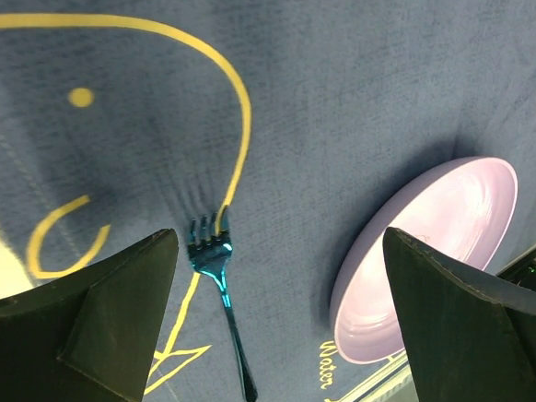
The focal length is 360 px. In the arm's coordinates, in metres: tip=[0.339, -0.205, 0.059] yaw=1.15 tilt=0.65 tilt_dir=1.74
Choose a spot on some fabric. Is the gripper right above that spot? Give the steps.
Fabric: pixel (380, 75)
Going straight down, the gripper lands at: (237, 196)
Gap right in the image ≈ 0.085 m
Gap up in the image ≈ 0.049 m
Image right, in the arm's axes = (cos(yaw), sin(yaw)) = (cos(1.15), sin(1.15)) = (0.408, 0.913)
Image up, in the arm's axes = (-sin(yaw), cos(yaw)) = (-0.913, 0.408)
Move = gap right × image right + gap up × image up = 0.085 × (0.408, 0.913) + 0.049 × (-0.913, 0.408) = (-0.010, 0.098) m
Target = tip + move = (0.339, -0.205) + (-0.010, 0.098) = (0.329, -0.107) m
Length of the move = √((-0.010)² + 0.098²) = 0.099 m
Lined up (within 0.02 m)? 0.099 ≥ 0.02, so no
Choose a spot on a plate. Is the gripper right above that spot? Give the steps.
Plate: pixel (457, 206)
Going straight down, the gripper lands at: (237, 196)
Gap right in the image ≈ 0.200 m
Gap up in the image ≈ -0.076 m
Image right, in the arm's axes = (cos(yaw), sin(yaw)) = (cos(1.15), sin(1.15)) = (0.408, 0.913)
Image up, in the arm's axes = (-sin(yaw), cos(yaw)) = (-0.913, 0.408)
Move = gap right × image right + gap up × image up = 0.200 × (0.408, 0.913) + (-0.076) × (-0.913, 0.408) = (0.151, 0.152) m
Target = tip + move = (0.339, -0.205) + (0.151, 0.152) = (0.490, -0.053) m
Length of the move = √(0.151² + 0.152²) = 0.214 m
Lined up (within 0.02 m)? 0.214 ≥ 0.02, so no
